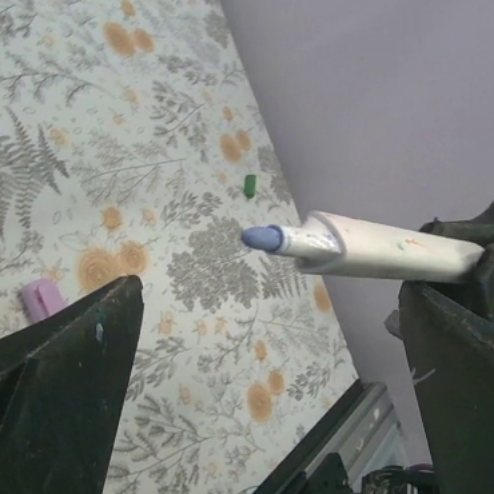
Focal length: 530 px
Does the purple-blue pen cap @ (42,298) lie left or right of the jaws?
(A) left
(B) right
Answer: A
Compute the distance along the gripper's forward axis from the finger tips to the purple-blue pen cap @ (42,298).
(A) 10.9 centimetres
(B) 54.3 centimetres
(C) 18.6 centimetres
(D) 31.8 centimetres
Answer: A
